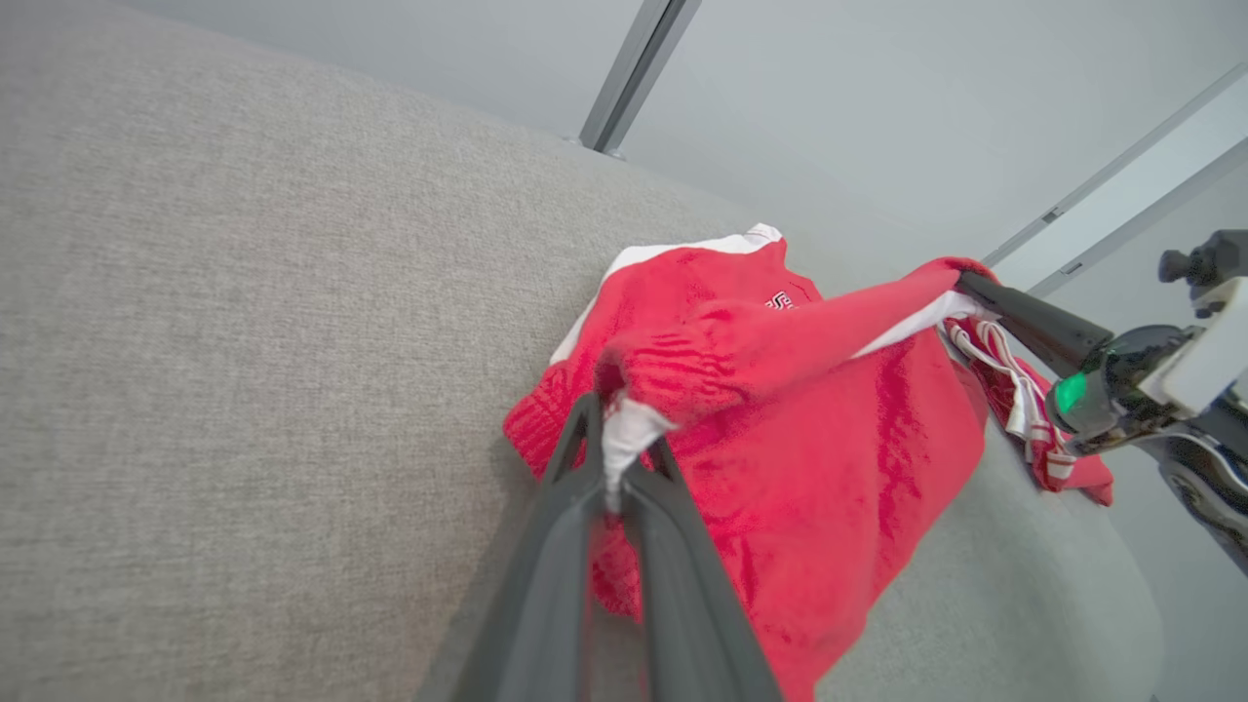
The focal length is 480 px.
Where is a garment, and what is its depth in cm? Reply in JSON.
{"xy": [816, 445], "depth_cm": 18.1}
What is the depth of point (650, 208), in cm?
32.9
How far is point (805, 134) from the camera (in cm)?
71.9
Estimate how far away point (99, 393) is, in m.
0.12
